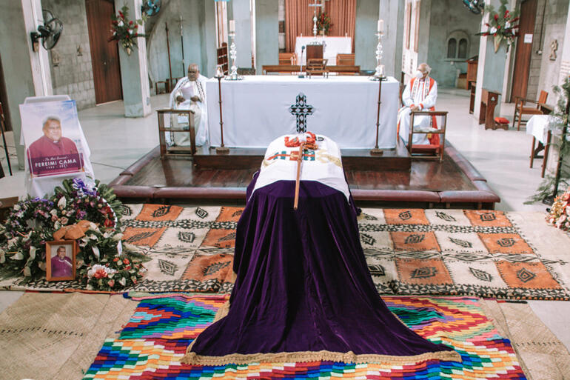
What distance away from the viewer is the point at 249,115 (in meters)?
7.45

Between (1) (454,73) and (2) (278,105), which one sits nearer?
(2) (278,105)

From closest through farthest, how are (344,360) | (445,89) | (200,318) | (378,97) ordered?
(344,360) < (200,318) < (378,97) < (445,89)

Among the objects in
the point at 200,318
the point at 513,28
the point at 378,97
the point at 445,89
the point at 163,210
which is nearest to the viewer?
the point at 200,318

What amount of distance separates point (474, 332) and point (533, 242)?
2.01 meters

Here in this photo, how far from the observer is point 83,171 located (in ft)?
17.1

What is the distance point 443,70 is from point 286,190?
16.1 m

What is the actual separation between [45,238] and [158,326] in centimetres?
156

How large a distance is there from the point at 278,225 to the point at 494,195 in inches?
139

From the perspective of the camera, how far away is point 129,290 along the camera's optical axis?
4312mm

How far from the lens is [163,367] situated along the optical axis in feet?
10.6

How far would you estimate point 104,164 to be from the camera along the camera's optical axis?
313 inches

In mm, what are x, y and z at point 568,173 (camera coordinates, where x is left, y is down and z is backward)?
(-3433, -197, -6227)

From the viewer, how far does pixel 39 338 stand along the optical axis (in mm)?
3662

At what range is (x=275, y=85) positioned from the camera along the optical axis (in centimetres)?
727

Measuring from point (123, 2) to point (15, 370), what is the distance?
9897mm

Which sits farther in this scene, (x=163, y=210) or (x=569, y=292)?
(x=163, y=210)

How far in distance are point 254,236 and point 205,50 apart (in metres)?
14.7

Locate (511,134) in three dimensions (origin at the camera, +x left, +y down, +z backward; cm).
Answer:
(-441, -108, -1004)

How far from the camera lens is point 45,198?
497 cm

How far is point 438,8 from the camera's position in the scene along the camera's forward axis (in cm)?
1756

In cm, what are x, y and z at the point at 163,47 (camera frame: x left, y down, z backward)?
(385, -452, -1630)

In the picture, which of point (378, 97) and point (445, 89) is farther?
point (445, 89)
